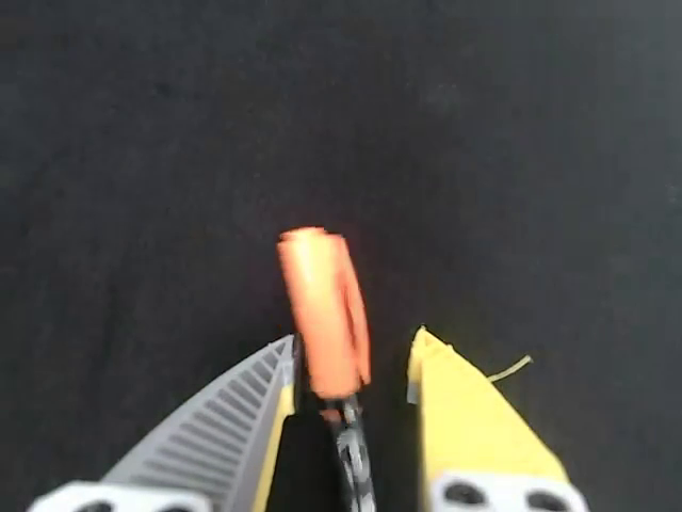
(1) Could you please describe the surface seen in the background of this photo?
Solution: It is a plain, dark, nearly black surface.
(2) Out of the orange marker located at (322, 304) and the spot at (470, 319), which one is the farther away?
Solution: The spot at (470, 319).
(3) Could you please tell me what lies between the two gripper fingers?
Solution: A pen-like object with an orange cap and a dark body lies between the gripper fingers.
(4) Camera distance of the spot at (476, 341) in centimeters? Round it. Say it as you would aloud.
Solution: Twenty centimetres.
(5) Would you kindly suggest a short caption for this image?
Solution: Orange-capped pen between gripper fingers
